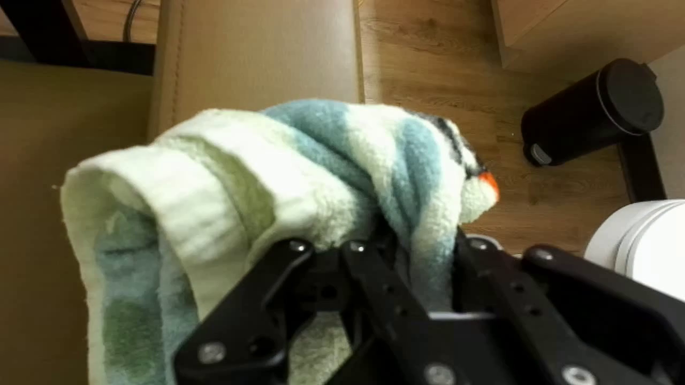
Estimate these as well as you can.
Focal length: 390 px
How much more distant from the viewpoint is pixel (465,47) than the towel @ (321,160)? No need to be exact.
About 107 cm.

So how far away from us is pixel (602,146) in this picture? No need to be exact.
About 109 cm.

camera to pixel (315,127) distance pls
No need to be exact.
About 15 cm.

